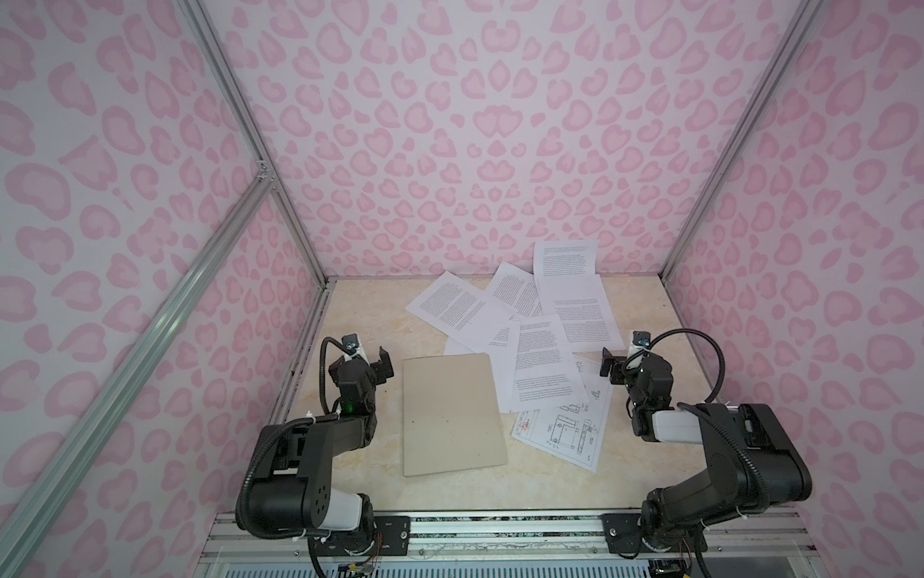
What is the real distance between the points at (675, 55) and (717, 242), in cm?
49.6
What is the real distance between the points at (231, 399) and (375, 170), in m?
0.670
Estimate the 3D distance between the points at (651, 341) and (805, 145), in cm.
50.5
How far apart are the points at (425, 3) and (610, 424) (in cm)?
102.2
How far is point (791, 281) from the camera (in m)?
0.792
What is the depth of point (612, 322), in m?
1.112
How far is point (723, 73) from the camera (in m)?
0.800
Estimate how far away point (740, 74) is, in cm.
80.6
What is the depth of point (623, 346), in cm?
104.9
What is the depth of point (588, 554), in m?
0.730
